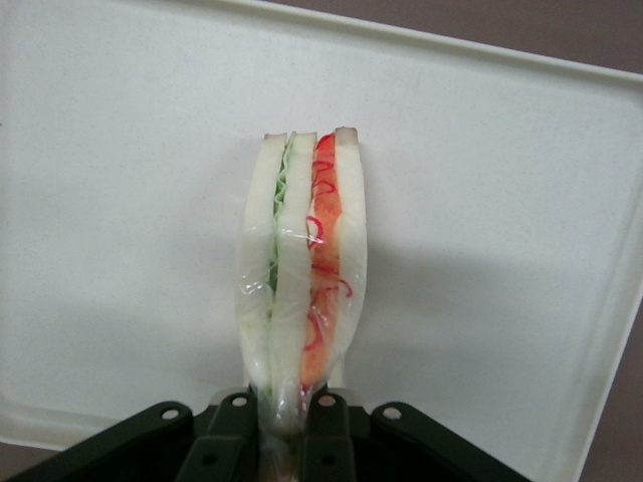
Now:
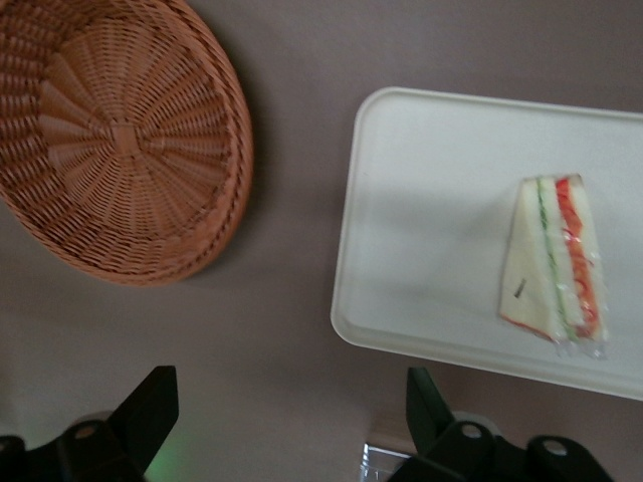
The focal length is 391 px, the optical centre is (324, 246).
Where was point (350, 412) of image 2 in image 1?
out of view
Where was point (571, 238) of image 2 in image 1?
[318, 235]
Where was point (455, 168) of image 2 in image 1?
[151, 118]
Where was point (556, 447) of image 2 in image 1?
on the gripper
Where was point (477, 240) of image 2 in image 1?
[205, 251]
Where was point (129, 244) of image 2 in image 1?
out of view
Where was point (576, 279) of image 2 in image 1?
[310, 316]
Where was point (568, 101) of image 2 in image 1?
[322, 7]
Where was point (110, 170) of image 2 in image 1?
out of view
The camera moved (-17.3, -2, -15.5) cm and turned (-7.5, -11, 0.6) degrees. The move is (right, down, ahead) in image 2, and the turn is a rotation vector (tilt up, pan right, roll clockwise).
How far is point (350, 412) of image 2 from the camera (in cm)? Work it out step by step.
Match in image 1: out of view, so can't triangulate
Estimated depth ≈ 47.5 cm
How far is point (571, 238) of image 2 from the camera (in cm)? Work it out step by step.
Match in image 1: (318, 235)
Lens distortion: small
With the camera's turn undone = (318, 235) rotated by (7.5, 11, -0.6) degrees = (394, 182)
Shift in x = 394 - 571 = -177 px
Pixels from centre = 394 - 324 = 70 px
Depth = (focal length · move right - pixels from centre · move ahead) / shift = (391 · (-17.3) - 70 · (-15.5)) / (-177) = (-6764.3 - (-1085)) / (-177) = -5679.3 / (-177) = 32.1 cm
